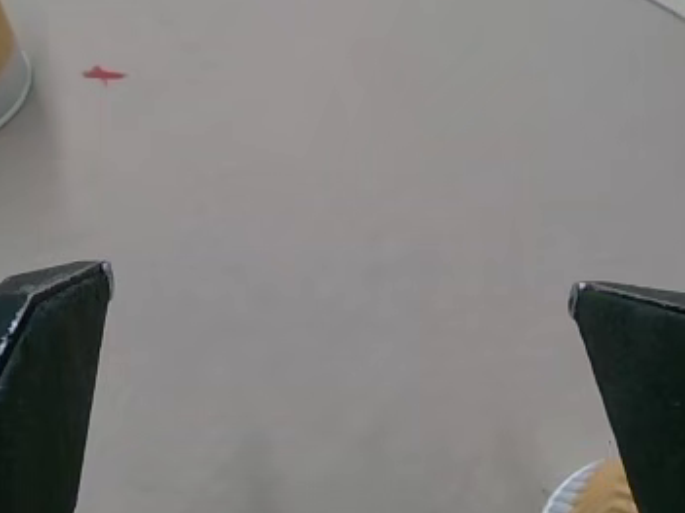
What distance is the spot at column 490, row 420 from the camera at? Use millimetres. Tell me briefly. In camera coordinates, the spot at column 490, row 420 has a depth of 241 mm.
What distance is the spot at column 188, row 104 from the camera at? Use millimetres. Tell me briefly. In camera coordinates, the spot at column 188, row 104 has a depth of 295 mm.
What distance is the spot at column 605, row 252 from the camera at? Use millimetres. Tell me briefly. In camera coordinates, the spot at column 605, row 252 has a depth of 282 mm.
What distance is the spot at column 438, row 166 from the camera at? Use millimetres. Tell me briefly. In camera coordinates, the spot at column 438, row 166 has a depth of 294 mm.
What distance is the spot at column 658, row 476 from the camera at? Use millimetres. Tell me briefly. In camera coordinates, the spot at column 658, row 476 has a depth of 86 mm.
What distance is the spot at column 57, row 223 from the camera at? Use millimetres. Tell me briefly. In camera coordinates, the spot at column 57, row 223 has a depth of 258 mm.
